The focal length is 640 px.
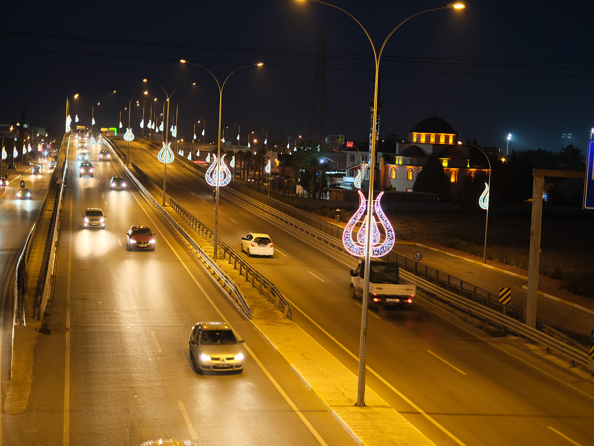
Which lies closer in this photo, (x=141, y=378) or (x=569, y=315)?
(x=141, y=378)

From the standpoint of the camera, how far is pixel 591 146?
2168 cm

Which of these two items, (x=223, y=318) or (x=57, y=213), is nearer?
(x=223, y=318)

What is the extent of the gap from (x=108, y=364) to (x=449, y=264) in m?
31.5

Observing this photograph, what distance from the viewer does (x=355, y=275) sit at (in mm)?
31323

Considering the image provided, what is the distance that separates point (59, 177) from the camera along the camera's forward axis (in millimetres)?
78468

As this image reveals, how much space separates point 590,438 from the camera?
1517 centimetres

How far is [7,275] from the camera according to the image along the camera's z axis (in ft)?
112

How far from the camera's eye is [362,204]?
2959cm

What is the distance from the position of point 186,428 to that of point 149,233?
28.0 m

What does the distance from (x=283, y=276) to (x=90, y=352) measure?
54.8 ft

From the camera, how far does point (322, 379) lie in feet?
60.9

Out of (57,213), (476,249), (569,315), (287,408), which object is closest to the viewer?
(287,408)

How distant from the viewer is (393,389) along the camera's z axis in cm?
1850

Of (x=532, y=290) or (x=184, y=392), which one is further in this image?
(x=532, y=290)

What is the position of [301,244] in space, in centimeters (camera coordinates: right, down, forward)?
(31, 165, 4869)

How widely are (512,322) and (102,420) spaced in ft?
57.0

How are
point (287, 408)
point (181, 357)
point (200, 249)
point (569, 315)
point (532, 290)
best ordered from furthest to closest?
1. point (200, 249)
2. point (569, 315)
3. point (532, 290)
4. point (181, 357)
5. point (287, 408)

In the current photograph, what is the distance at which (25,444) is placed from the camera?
13127 millimetres

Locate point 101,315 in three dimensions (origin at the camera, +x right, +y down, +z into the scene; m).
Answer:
(-7.86, 3.70, 25.65)

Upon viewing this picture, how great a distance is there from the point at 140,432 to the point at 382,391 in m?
7.28

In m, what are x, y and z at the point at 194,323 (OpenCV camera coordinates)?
(-4.04, 3.98, 25.25)

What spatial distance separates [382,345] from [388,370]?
306cm
